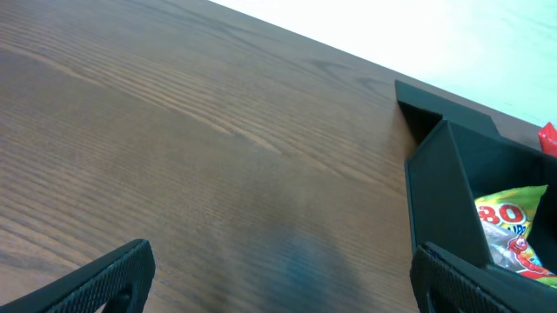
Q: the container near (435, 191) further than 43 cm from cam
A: nope
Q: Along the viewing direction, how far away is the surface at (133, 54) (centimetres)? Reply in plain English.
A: The camera's distance to the surface at (133, 54) comes out to 37.8 cm.
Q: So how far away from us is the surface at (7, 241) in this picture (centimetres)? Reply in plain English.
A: The scene depth at the surface at (7, 241) is 19.6 cm.
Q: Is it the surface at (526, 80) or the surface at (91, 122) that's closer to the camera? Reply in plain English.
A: When the surface at (526, 80) and the surface at (91, 122) are compared by distance to the camera, the closer is the surface at (91, 122).
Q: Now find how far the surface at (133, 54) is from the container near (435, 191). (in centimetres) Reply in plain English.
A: The direct distance between the container near (435, 191) and the surface at (133, 54) works out to 40.8 cm.
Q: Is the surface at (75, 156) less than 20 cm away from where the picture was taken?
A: nope
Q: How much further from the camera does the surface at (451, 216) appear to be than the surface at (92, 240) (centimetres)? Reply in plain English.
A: Relative to the surface at (92, 240), the surface at (451, 216) is further back by 4.4 cm.
